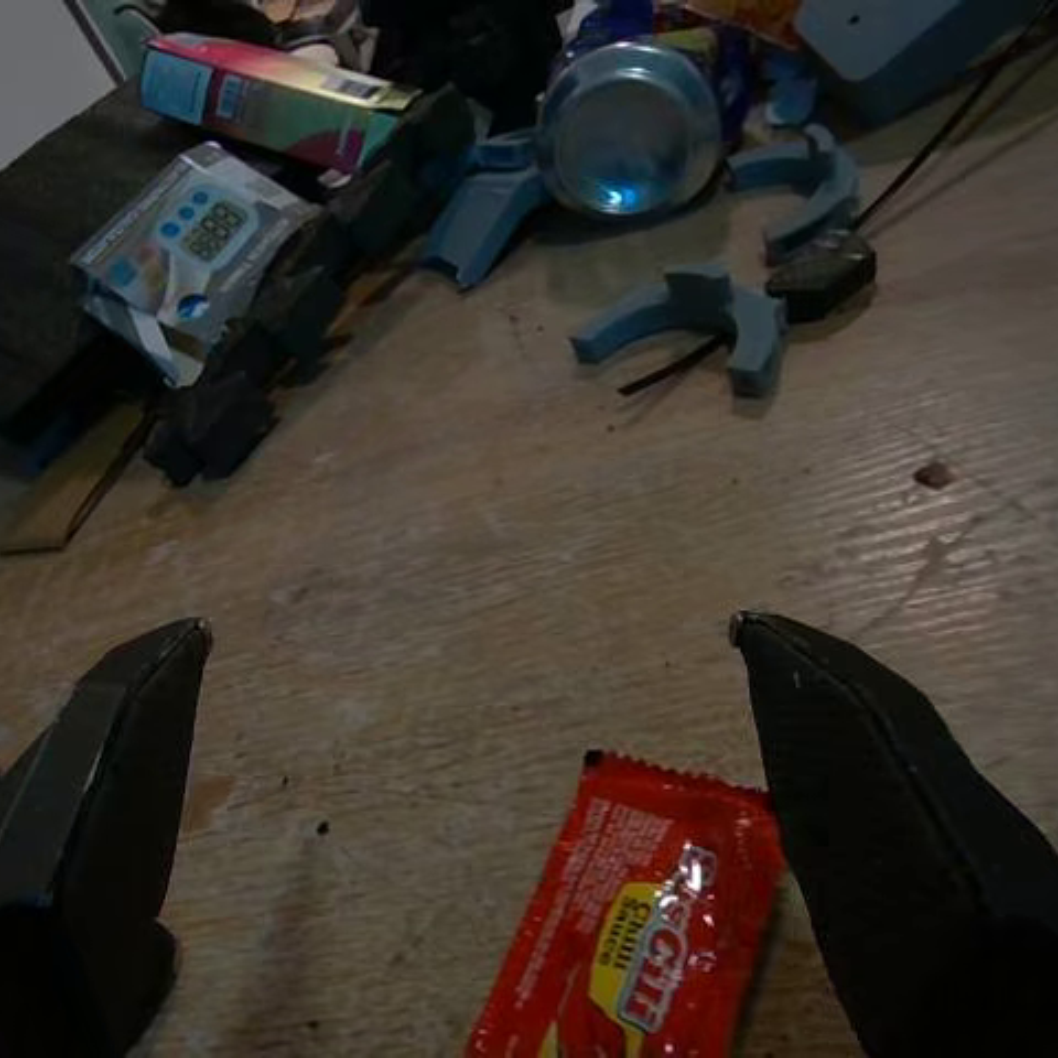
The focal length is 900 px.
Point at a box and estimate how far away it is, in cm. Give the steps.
Position in the image: (325, 115)
Opposite edges: (261, 143), (287, 54)
Size in pixels = sqrt((287 - 261)^2 + (143 - 54)^2) = 93 px
True size: about 4.2 cm
Depth = focal length * true size / size in pixels = 900 * 4.2 / 93 = 40.6 cm
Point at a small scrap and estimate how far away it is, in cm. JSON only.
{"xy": [697, 298], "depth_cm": 24.3}
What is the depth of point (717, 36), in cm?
31.3
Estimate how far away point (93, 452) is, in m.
0.37
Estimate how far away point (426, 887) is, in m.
0.16
